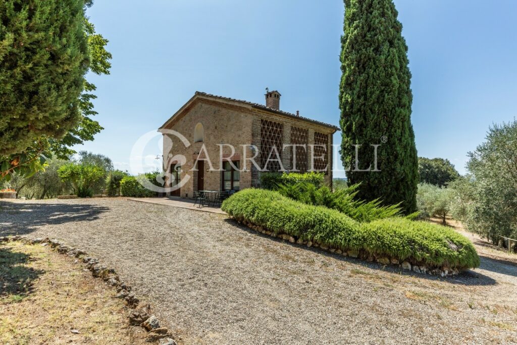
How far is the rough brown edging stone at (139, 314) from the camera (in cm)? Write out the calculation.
Edge pixels: (129, 322), (150, 306)
True size ≈ 29.0 cm
Size in pixels = √((150 - 129)² + (322 - 306)²) = 26 px
Focal length ≈ 240 px
Distance from the camera = focal length × true size / size in pixels = 240 × 29.0 / 26 = 267.7 cm
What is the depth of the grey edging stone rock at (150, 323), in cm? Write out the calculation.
Edge pixels: (146, 329), (158, 319)
True size ≈ 16.3 cm
Size in pixels = √((158 - 146)² + (329 - 319)²) = 16 px
Distance from the camera = focal length × true size / size in pixels = 240 × 16.3 / 16 = 244.5 cm
